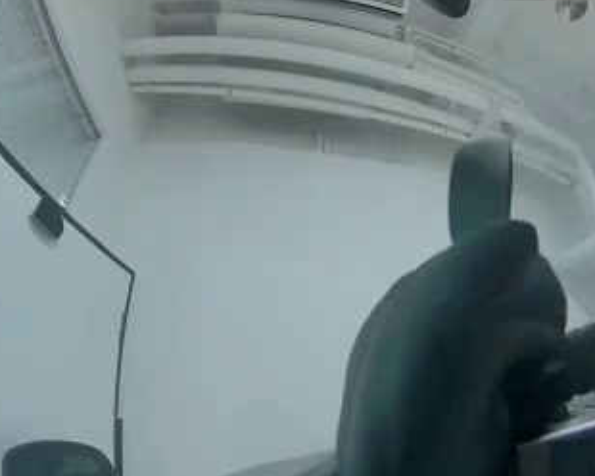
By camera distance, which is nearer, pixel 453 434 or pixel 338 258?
pixel 453 434

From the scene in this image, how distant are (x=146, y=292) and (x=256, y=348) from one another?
0.587 m

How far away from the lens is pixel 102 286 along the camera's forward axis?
999mm

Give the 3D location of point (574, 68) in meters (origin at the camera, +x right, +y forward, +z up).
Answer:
(1.909, 1.483, 1.434)

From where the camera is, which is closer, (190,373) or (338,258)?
(190,373)

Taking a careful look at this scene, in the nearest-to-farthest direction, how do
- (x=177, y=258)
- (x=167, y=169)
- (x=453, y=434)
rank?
(x=453, y=434), (x=177, y=258), (x=167, y=169)

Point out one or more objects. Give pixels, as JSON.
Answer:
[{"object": "dark fabric", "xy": [436, 390]}]

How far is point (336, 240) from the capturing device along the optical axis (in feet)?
5.014

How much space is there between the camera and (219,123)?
1.921 metres

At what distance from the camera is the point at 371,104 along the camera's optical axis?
1.609 m

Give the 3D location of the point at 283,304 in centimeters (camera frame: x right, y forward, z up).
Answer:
(-7.3, 134.0, -30.3)

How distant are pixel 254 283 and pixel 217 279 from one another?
0.174 m

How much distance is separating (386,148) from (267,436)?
1.828 metres

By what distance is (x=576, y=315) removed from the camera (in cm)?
139.9

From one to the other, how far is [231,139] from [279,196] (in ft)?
1.763

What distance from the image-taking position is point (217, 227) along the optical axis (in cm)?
153.4

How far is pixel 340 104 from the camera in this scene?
1.652 m

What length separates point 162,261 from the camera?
142.5 centimetres
